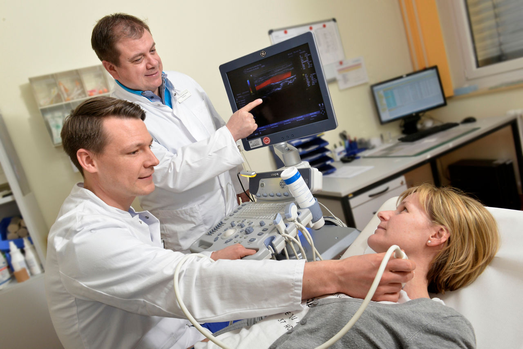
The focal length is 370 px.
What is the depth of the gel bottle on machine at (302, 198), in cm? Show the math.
Edges: (286, 168), (322, 226)
Real size ≈ 22.2 cm
Apparent size = √((322 − 286)² + (226 − 168)²) = 68 px
Distance from the camera = focal length × real size / apparent size = 370 × 22.2 / 68 = 120.8 cm
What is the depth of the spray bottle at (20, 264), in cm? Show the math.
Edges: (11, 241), (24, 281)
Real size ≈ 20.7 cm
Apparent size = √((24 − 11)² + (281 − 241)²) = 42 px
Distance from the camera = focal length × real size / apparent size = 370 × 20.7 / 42 = 182.4 cm
